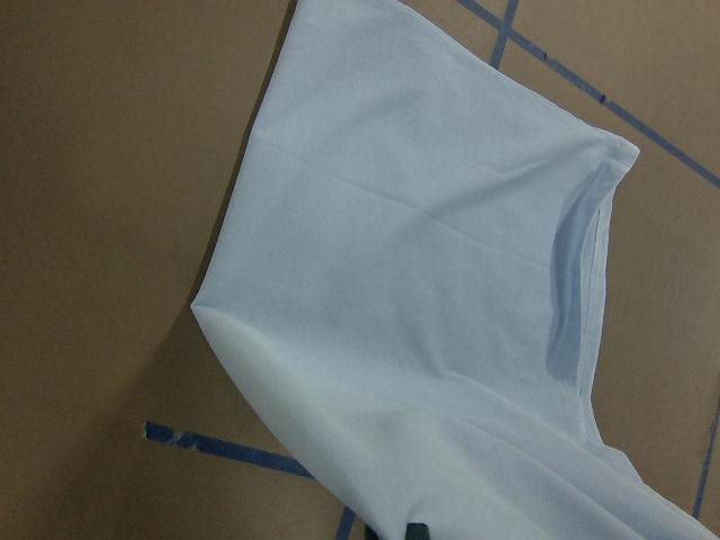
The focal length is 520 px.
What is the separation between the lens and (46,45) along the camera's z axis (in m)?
0.304

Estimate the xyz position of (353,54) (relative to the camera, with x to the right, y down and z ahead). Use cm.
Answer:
(-0.5, -15.6, 37.4)

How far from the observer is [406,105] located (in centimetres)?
40.0

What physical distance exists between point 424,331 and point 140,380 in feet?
0.654

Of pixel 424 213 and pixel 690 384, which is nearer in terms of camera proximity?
pixel 424 213

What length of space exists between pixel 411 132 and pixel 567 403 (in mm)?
257

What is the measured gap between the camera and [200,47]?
1.121 feet

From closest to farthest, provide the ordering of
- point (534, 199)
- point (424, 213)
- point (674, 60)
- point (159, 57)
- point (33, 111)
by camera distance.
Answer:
point (33, 111), point (159, 57), point (424, 213), point (534, 199), point (674, 60)

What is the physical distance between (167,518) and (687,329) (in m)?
0.473

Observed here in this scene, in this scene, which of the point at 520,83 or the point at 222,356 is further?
the point at 520,83

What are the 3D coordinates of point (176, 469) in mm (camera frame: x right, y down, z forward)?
(-110, 117, 311)

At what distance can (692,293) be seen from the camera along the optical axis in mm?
502

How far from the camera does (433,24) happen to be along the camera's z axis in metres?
0.416

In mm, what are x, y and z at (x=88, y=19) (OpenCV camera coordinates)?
(-164, -153, 315)

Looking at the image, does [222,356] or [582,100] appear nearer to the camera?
[222,356]

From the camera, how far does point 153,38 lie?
0.330 meters

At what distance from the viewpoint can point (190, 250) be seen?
329 mm

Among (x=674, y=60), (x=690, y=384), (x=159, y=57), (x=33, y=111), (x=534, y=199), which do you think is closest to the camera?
(x=33, y=111)

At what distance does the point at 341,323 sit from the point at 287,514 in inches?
4.99

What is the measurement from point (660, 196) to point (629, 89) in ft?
0.349

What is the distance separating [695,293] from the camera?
504 millimetres

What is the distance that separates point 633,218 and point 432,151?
0.217 metres

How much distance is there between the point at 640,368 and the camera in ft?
1.534
